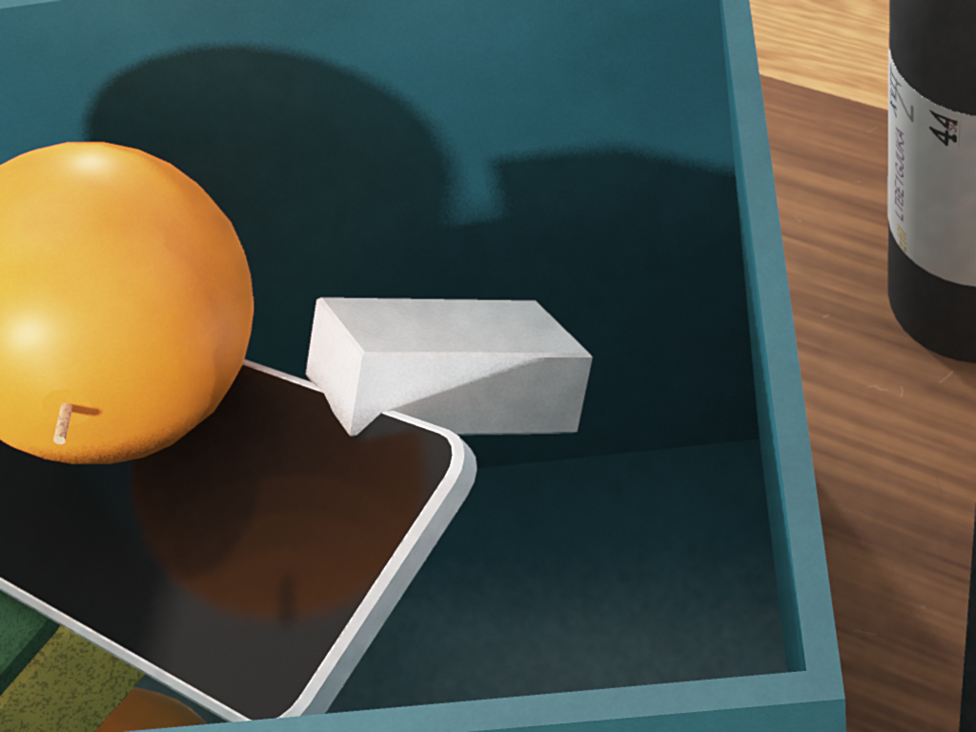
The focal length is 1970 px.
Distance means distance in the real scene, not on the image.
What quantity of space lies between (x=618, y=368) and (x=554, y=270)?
2.02 inches

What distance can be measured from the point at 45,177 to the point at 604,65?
0.139 metres

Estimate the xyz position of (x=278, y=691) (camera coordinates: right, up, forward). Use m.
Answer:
(-0.042, -0.066, 0.400)

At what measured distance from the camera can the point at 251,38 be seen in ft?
1.544

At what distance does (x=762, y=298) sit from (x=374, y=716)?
0.360 ft

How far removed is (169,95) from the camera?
19.13 inches

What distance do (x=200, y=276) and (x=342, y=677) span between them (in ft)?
0.306

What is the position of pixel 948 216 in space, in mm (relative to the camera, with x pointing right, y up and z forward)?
(133, 43, 570)

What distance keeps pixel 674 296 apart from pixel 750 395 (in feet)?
0.184

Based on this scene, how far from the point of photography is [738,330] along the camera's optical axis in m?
0.569

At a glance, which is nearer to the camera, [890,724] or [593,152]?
[593,152]

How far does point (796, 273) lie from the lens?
655 mm

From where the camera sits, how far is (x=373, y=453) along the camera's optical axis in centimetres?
42.7

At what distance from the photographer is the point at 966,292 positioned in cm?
59.5

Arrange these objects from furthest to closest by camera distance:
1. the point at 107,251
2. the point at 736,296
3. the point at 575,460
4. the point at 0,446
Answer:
1. the point at 575,460
2. the point at 736,296
3. the point at 0,446
4. the point at 107,251

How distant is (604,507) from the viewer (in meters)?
0.610

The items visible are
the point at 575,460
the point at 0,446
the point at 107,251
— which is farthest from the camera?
the point at 575,460

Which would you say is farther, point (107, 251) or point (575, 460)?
point (575, 460)

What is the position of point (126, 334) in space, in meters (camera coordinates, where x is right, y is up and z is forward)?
(-0.077, 0.007, 0.419)

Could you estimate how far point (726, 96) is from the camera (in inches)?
19.28

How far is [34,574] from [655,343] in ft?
0.648

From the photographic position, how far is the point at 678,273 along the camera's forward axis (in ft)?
1.794

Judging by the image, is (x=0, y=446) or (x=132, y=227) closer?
(x=132, y=227)
